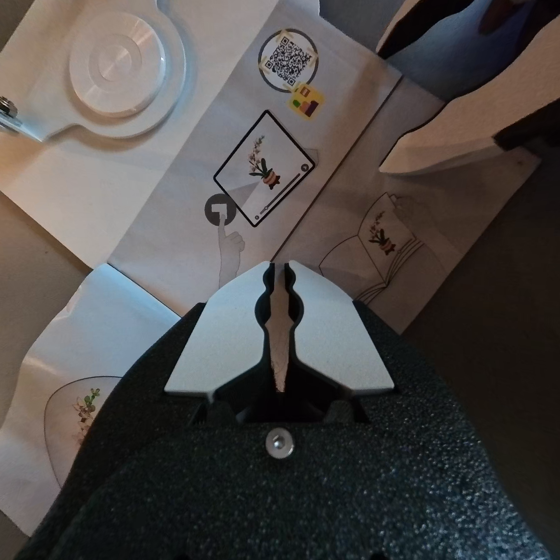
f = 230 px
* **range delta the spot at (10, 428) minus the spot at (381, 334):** 8.3 centimeters
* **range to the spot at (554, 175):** 13.0 centimeters
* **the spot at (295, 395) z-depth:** 14.4 centimeters
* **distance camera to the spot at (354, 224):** 14.1 centimeters
